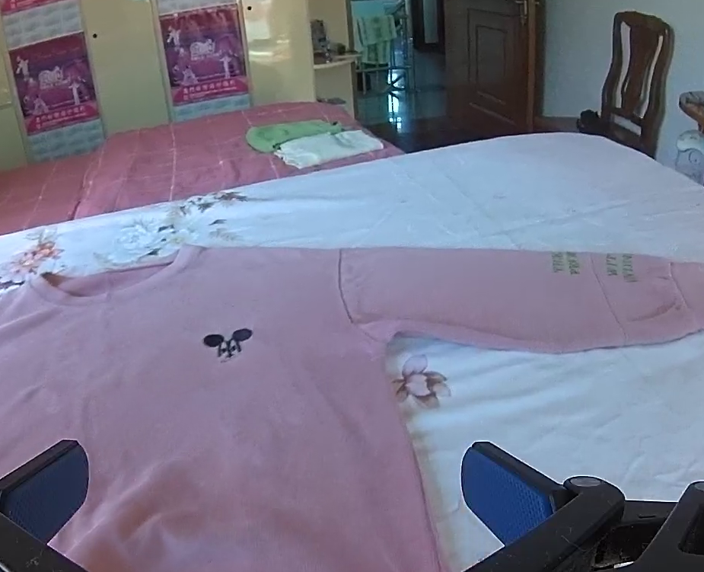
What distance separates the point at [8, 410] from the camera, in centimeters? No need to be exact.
42 centimeters.

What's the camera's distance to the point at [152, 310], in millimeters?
543 millimeters.

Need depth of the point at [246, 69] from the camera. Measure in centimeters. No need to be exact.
267 centimeters.

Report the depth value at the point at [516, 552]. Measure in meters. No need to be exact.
0.07 meters.

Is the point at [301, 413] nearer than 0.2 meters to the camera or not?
No.

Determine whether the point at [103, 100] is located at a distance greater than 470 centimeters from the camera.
No.

